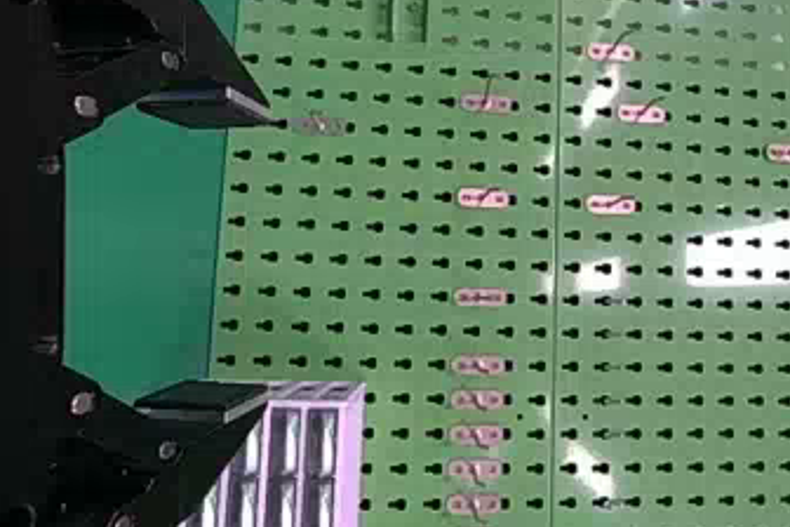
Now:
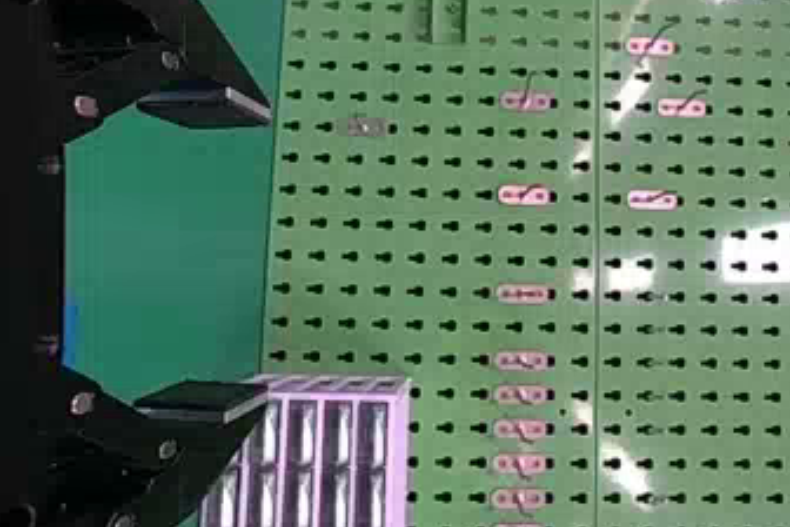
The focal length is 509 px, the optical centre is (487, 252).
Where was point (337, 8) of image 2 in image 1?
[294, 2]
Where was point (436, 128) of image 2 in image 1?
[395, 128]
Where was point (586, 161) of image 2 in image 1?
[546, 165]
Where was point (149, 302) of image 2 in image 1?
[77, 306]
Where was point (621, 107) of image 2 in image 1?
[582, 111]
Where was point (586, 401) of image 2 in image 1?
[543, 405]
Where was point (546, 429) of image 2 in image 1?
[503, 434]
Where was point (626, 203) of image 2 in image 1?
[586, 208]
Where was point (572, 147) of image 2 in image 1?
[532, 150]
